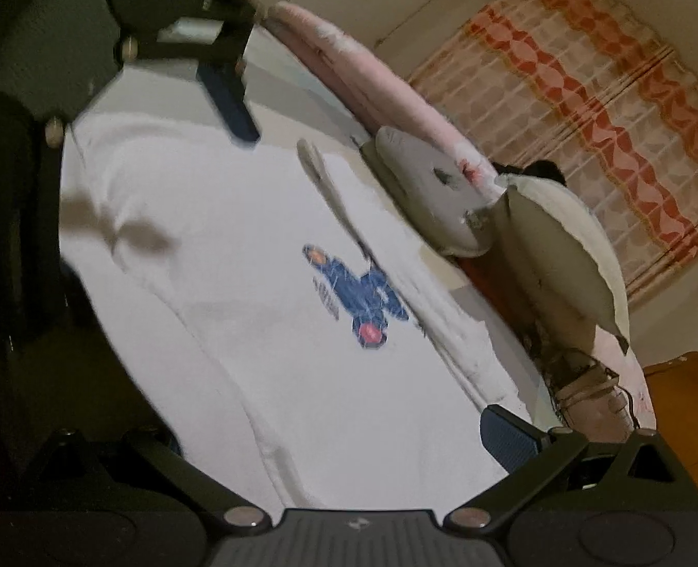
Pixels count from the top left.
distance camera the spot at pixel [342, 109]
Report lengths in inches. 40 inches.
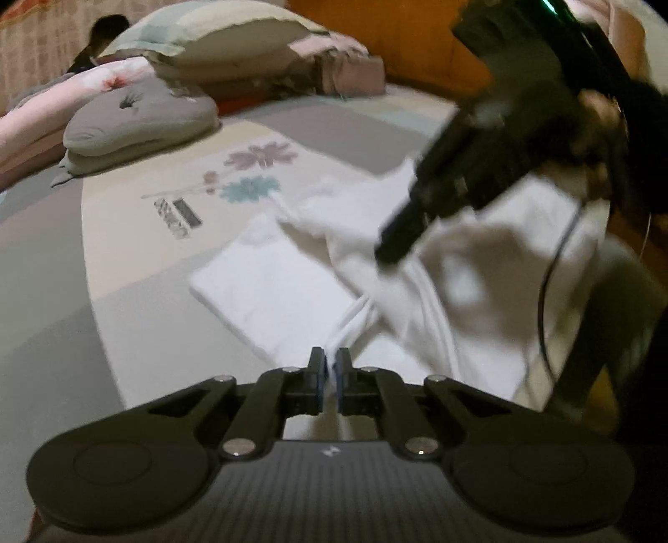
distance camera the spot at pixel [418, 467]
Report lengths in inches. 2 inches.
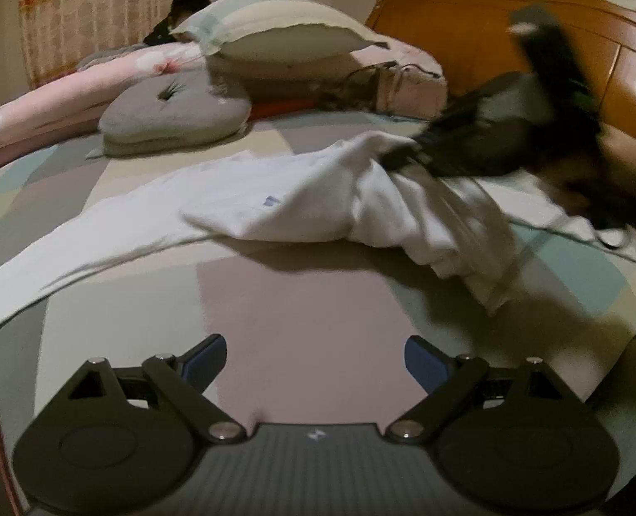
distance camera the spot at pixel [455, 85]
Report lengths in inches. 38 inches.
